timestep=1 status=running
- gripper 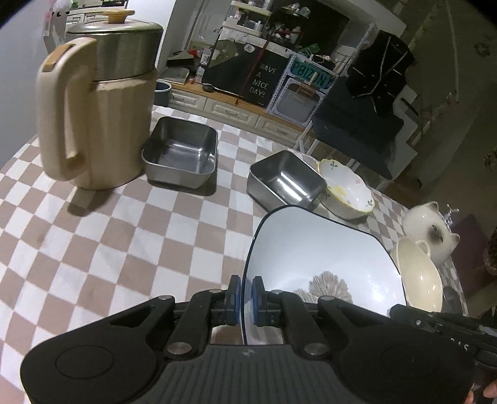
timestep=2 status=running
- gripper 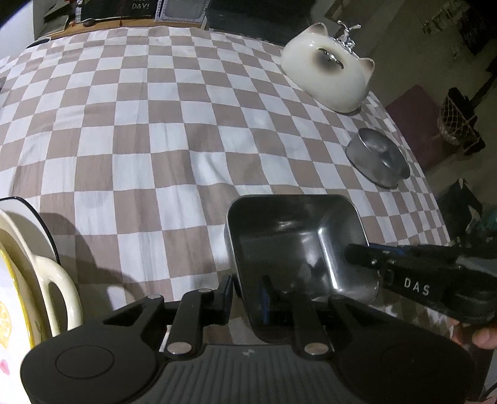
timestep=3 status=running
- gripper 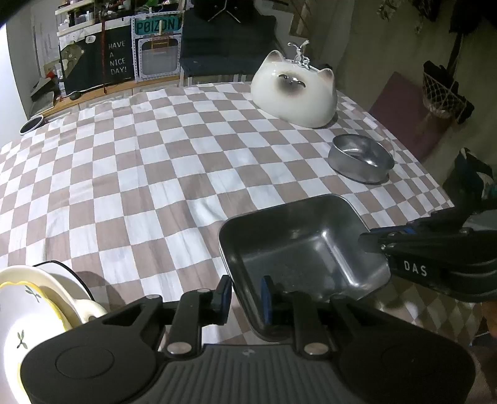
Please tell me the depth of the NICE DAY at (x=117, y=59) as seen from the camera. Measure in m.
1.262 metres

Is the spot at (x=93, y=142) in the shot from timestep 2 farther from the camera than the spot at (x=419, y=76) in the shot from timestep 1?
No

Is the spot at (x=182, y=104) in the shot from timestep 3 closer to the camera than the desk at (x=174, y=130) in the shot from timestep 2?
No

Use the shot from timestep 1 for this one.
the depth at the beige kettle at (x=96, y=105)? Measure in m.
0.181 metres

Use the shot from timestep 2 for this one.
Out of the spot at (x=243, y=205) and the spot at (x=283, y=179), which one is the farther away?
The spot at (x=283, y=179)

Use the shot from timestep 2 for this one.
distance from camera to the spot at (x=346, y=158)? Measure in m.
0.315 metres

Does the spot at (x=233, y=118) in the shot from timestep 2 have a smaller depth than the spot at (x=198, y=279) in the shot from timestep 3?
No

